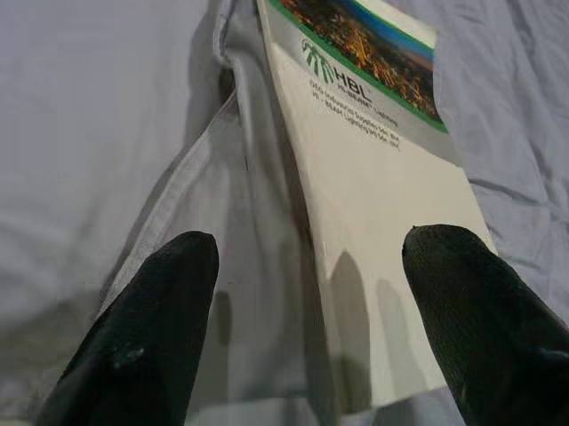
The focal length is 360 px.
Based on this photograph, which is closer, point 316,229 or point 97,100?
point 316,229

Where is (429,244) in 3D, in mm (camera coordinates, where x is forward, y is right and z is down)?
(88, 35, 7)

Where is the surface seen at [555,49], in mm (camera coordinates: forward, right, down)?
(500, 376, -234)

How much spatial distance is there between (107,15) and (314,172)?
13.3 cm

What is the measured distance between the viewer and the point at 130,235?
0.508ft

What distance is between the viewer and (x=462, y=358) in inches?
2.82

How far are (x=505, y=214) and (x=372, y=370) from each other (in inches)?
9.62

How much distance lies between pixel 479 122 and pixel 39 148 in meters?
0.35

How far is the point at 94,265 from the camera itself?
15.2 centimetres

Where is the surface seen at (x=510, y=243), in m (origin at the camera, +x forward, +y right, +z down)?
(0.286, 0.179, 0.024)

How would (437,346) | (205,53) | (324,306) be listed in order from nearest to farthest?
(437,346) < (324,306) < (205,53)

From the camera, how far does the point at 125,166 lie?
0.16 meters

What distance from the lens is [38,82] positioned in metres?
0.15

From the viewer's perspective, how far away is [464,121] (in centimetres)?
32.3

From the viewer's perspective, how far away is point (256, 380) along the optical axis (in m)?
0.15

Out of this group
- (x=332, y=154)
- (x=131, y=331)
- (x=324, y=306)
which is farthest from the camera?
(x=332, y=154)

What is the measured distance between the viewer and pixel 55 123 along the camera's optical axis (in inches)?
5.96

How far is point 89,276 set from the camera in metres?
0.15

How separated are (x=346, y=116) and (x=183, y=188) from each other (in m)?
0.09

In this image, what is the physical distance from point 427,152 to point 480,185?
3.92 inches

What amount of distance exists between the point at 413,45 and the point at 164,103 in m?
0.21

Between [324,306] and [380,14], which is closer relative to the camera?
[324,306]

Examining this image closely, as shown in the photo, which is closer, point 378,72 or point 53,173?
point 53,173
